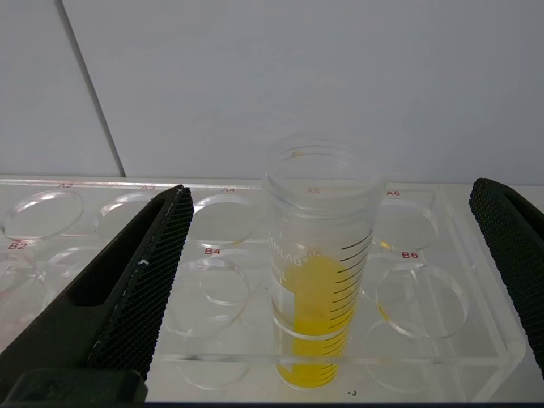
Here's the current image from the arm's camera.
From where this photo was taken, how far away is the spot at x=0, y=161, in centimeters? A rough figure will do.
30 centimeters

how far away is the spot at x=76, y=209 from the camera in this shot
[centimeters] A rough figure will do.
26 centimeters

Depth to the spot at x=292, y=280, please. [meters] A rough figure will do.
0.10 meters

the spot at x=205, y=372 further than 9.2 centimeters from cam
Yes

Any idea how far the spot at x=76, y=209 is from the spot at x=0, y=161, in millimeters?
90 millimeters

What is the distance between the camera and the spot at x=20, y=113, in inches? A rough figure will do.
11 inches

